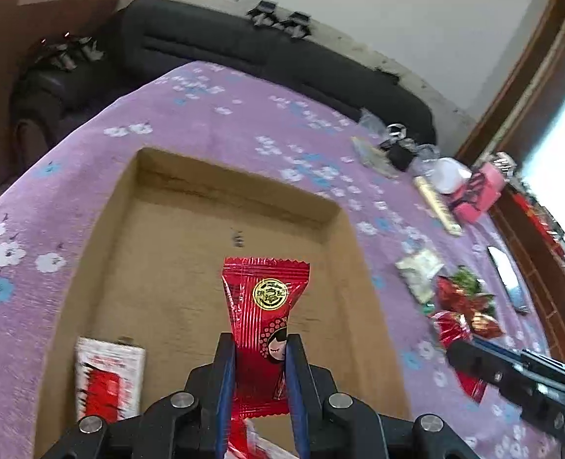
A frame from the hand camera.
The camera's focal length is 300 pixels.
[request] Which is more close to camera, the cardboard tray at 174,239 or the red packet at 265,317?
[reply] That would be the red packet.
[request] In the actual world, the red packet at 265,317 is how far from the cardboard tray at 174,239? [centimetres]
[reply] Just about 13.9 cm.
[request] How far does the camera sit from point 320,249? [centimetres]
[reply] Point 320,249 sits about 29.7 cm away.
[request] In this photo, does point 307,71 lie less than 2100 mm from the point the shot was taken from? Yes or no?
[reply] Yes.
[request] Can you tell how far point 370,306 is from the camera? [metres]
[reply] Around 0.228 m.
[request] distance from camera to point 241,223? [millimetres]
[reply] About 271 mm from the camera.
